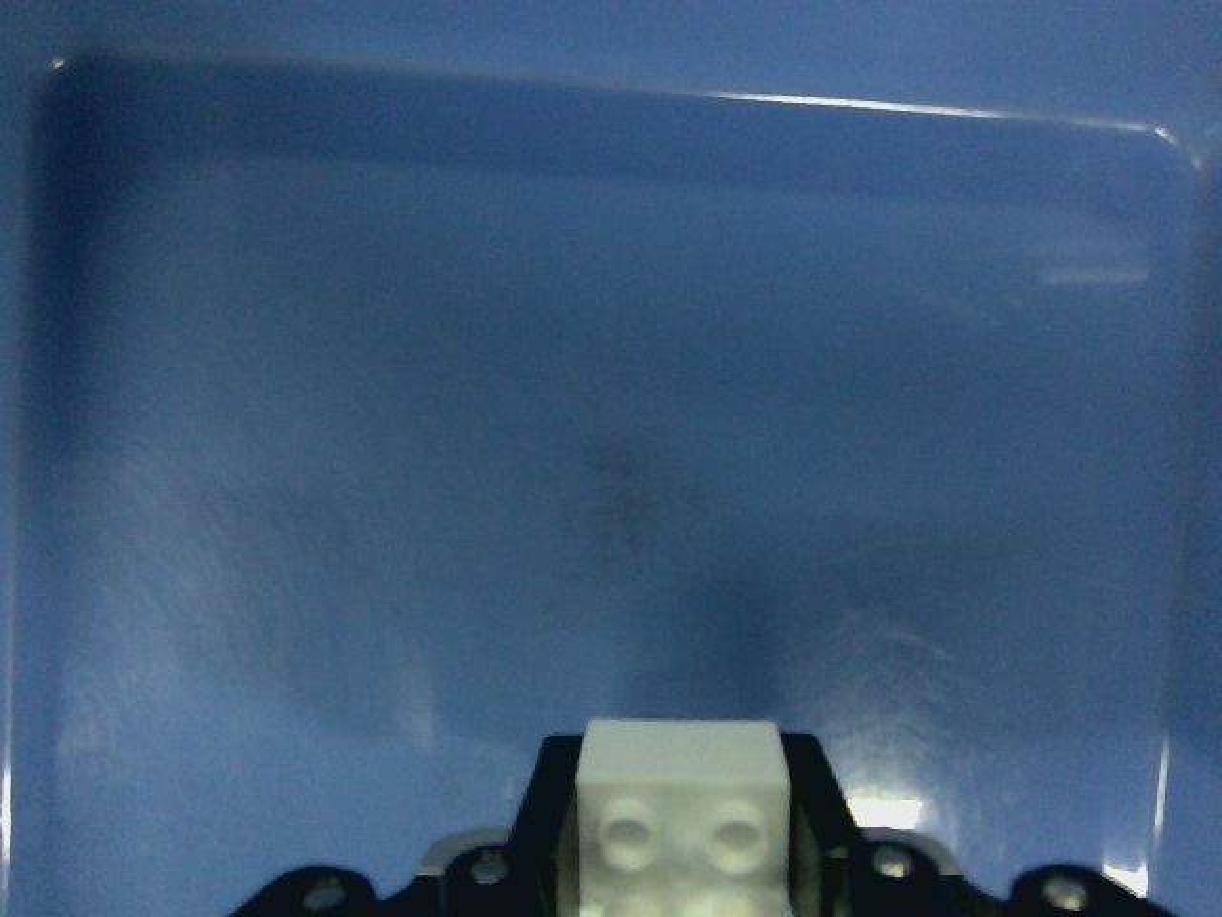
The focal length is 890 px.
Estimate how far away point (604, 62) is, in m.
0.158
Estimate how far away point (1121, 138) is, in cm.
16.7
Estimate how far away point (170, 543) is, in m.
0.163
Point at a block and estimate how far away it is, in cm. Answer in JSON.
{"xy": [680, 801], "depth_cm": 12.9}
